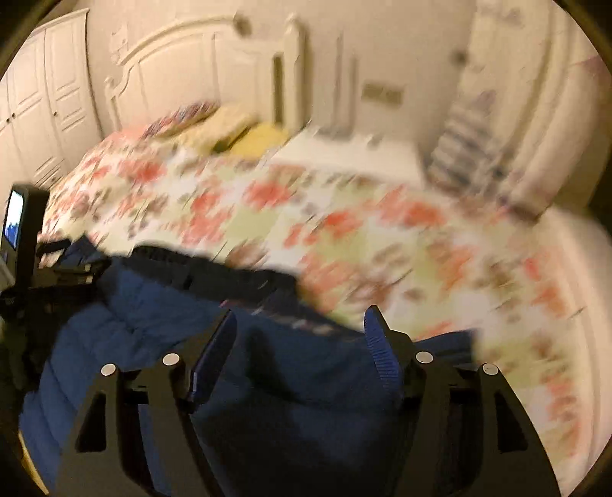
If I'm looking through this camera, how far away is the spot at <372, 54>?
About 69 cm from the camera.
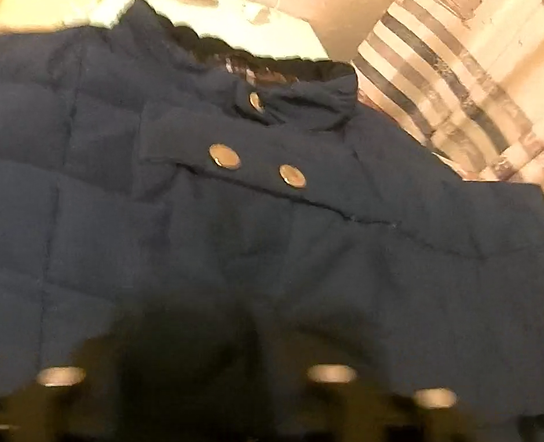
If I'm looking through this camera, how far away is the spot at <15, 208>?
About 11 cm from the camera.
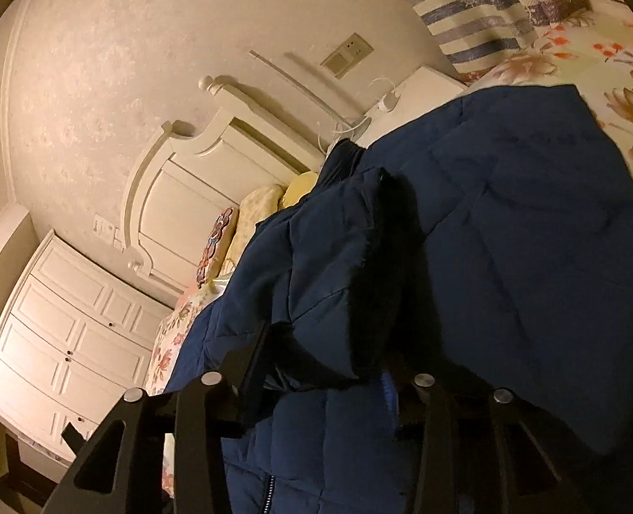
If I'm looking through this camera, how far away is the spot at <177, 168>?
About 106 cm from the camera.
